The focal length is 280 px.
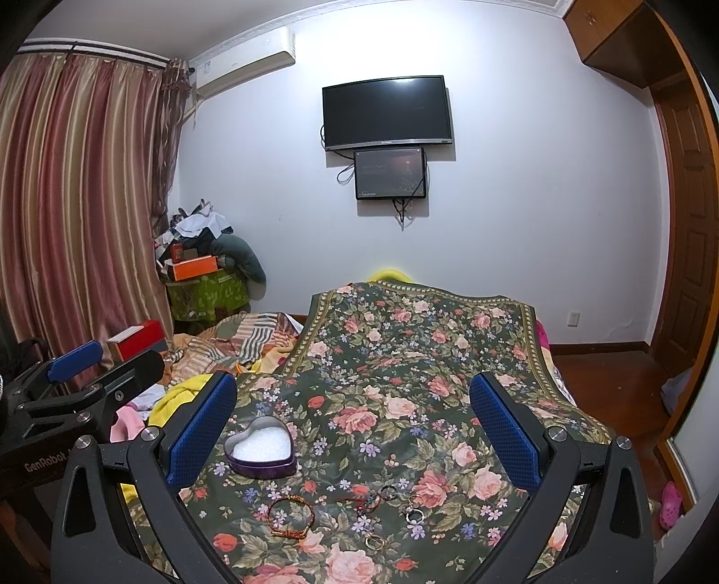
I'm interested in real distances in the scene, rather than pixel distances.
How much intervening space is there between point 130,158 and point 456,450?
2297 mm

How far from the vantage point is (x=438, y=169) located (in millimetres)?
1384

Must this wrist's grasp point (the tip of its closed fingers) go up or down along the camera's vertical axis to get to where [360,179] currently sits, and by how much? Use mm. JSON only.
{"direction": "up", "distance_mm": 696}

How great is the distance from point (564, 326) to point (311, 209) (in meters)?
1.818

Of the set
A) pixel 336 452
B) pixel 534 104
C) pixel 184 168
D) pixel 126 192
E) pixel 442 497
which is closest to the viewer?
pixel 442 497

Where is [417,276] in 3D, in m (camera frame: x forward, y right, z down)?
(1.613, 0.398, -0.126)

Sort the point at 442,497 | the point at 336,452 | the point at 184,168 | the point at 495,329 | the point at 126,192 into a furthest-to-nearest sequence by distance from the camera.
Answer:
the point at 184,168 → the point at 126,192 → the point at 495,329 → the point at 336,452 → the point at 442,497

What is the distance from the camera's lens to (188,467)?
6.4 centimetres

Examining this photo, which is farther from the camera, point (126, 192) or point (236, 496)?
point (126, 192)

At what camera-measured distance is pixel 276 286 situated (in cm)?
188.8

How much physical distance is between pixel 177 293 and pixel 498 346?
1.791 metres

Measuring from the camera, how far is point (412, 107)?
125.0 cm

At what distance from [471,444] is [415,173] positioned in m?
1.368

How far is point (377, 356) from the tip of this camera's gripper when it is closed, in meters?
0.603

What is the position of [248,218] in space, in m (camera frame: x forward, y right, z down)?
(1.786, -0.709, -0.550)

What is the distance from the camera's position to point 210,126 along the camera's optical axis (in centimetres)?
166.3

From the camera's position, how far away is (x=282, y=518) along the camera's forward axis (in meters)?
0.238

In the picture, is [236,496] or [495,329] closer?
[236,496]

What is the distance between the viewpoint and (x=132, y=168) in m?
1.341

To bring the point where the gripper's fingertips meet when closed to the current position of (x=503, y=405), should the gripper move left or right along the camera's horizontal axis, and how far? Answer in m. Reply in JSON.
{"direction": "right", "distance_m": 0.056}

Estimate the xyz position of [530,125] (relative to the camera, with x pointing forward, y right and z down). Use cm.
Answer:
(112.9, 104.4, -100.1)

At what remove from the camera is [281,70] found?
1.407 meters

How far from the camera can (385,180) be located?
1.418m

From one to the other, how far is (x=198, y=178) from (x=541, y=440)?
2.360 meters

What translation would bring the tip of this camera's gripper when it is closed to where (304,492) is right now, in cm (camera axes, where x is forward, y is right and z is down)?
(15.1, -5.8, 20.5)

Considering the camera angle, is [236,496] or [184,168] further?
[184,168]

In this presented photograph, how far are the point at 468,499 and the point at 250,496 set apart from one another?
261 mm
